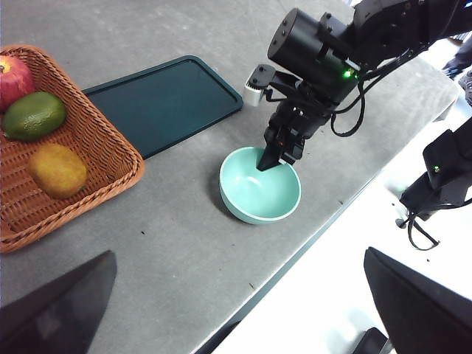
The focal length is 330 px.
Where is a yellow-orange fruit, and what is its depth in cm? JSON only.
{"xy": [58, 169], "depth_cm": 40.2}
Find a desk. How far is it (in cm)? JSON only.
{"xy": [170, 236], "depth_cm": 44.8}
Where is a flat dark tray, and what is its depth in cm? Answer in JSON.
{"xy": [163, 103], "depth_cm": 58.2}
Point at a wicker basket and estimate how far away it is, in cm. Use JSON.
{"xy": [104, 147], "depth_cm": 45.3}
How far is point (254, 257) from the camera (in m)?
0.46
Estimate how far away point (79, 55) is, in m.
0.60
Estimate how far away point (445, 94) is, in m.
0.86
